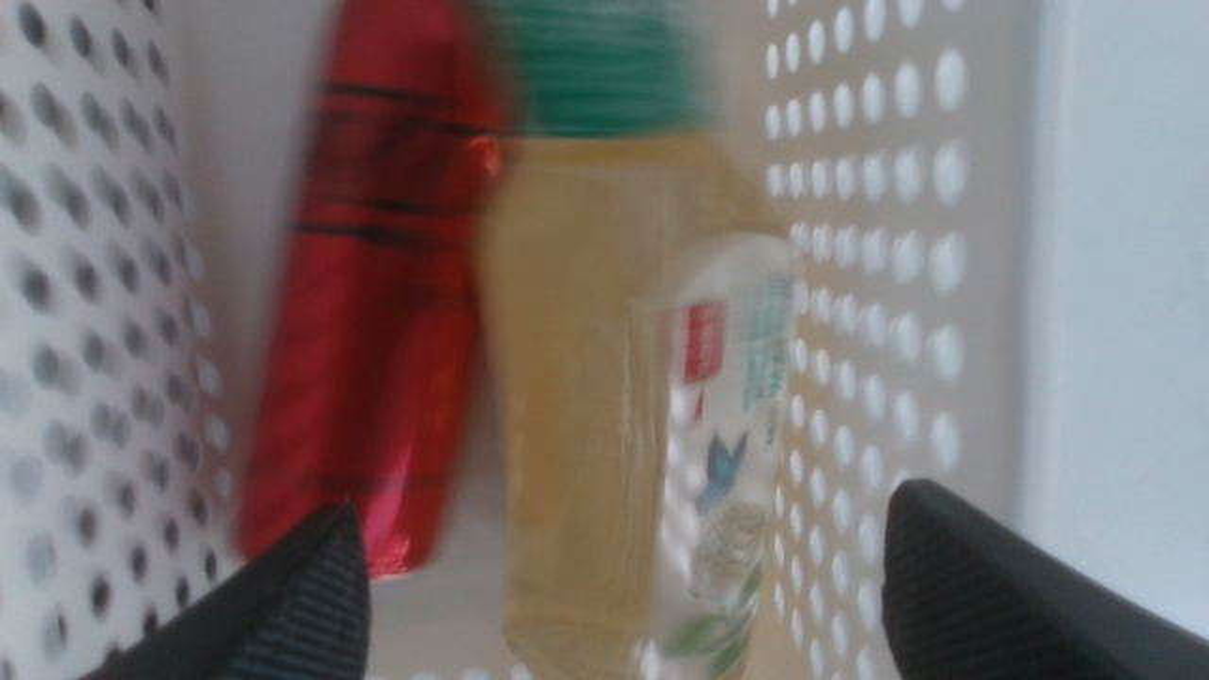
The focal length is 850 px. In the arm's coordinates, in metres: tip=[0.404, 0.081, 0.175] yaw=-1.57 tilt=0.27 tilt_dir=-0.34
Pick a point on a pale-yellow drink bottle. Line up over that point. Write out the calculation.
Pale-yellow drink bottle: at (614, 395)
Spot straight below the gripper: (603, 470)
Error right in the picture ~ 0.003 m
Error up in the picture ~ 0.015 m
Picture right, in the arm's axes = (cos(yaw), sin(yaw)) = (cos(-1.57), sin(-1.57)) = (0.001, -1.000)
Picture up, in the arm's axes = (-sin(yaw), cos(yaw)) = (1.000, 0.001)
Move = error right * picture right + error up * picture up = 0.003 * (0.001, -1.000) + 0.015 * (1.000, 0.001) = (0.015, -0.003) m
New position = tip + move = (0.404, 0.081) + (0.015, -0.003) = (0.419, 0.078) m
Length of the move = sqrt(0.015**2 + (-0.003)**2) = 0.015 m
Lined up before the move (within 0.02 m)? 0.015 < 0.02, so yes
